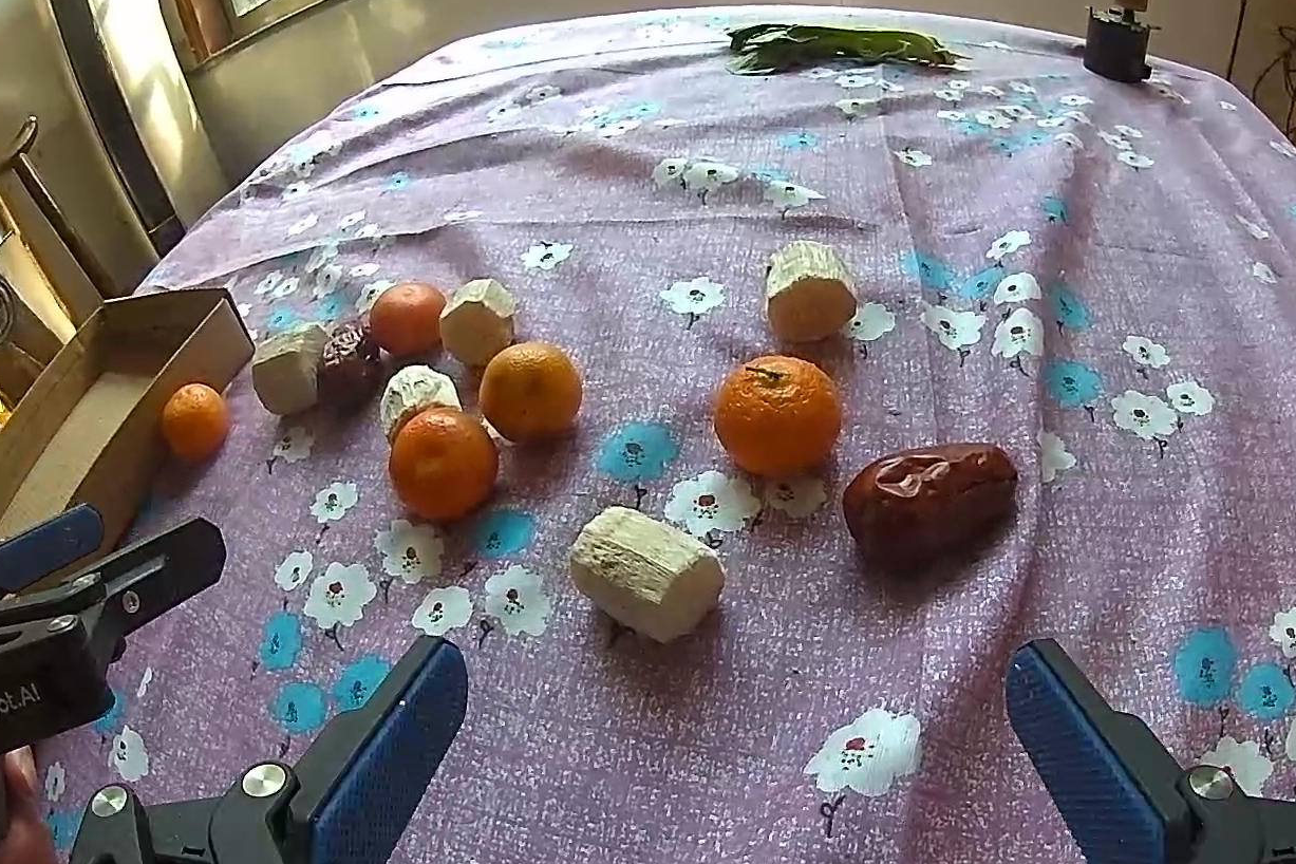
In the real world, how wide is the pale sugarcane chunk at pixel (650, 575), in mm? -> 38 mm
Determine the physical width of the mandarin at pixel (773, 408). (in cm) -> 3.6 cm
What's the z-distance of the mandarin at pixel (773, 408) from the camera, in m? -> 0.177 m
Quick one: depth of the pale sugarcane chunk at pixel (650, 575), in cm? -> 14.8 cm
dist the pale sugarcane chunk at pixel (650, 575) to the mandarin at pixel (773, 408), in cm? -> 5.8 cm
